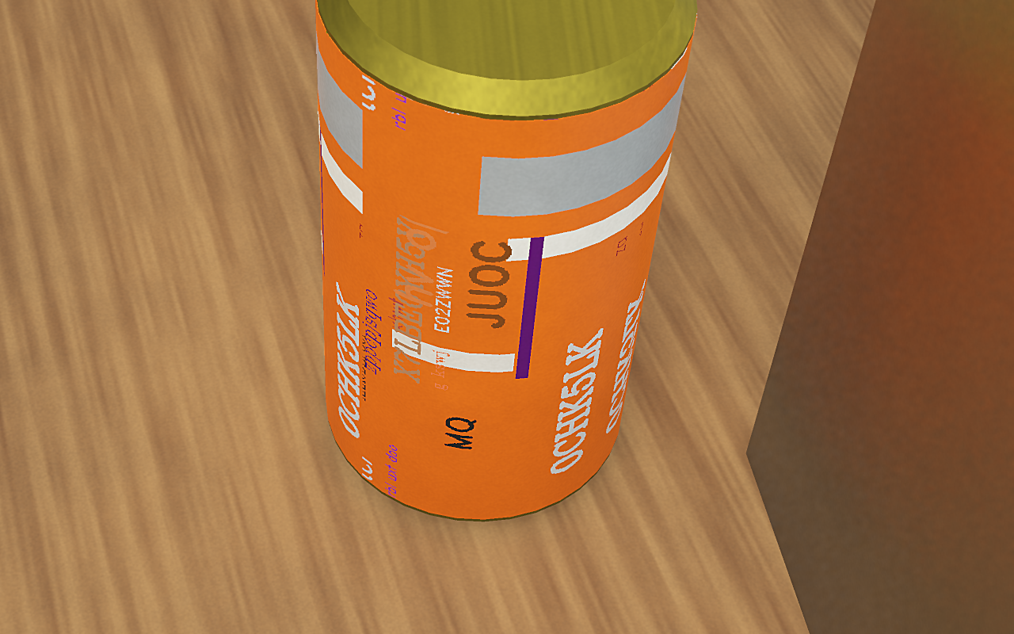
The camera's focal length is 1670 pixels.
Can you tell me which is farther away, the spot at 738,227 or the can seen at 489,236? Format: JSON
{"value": "spot at 738,227"}
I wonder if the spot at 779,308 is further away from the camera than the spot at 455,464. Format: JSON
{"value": true}
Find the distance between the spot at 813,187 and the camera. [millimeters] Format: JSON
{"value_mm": 433}
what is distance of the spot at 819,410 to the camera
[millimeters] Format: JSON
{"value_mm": 325}
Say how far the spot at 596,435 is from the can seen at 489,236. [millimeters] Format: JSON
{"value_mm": 75}
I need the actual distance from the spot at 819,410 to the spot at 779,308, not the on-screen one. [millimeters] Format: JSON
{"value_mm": 82}
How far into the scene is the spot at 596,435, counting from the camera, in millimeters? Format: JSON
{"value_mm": 349}
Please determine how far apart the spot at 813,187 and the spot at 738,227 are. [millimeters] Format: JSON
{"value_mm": 27}
